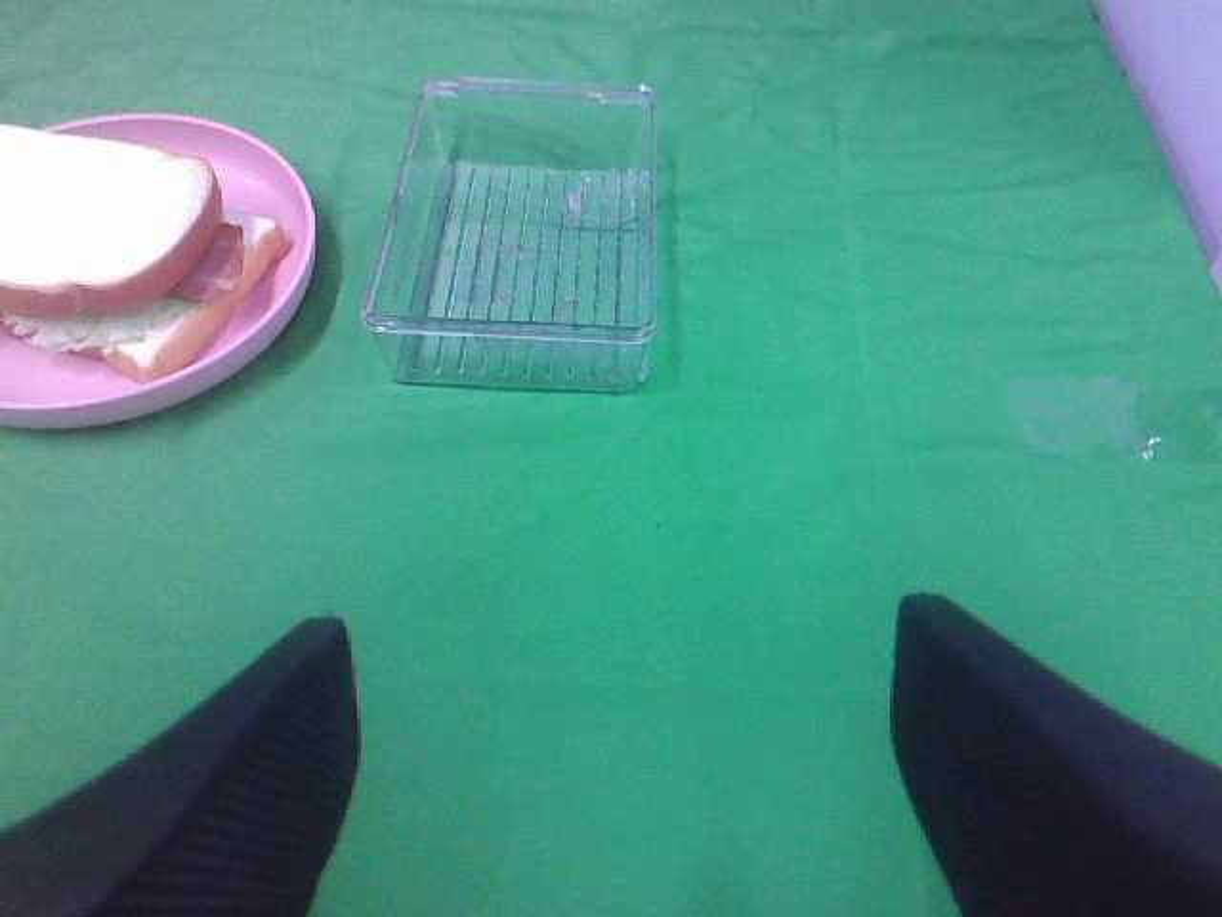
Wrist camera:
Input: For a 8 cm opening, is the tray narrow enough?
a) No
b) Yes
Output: a)
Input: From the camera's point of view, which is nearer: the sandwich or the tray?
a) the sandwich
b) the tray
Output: a)
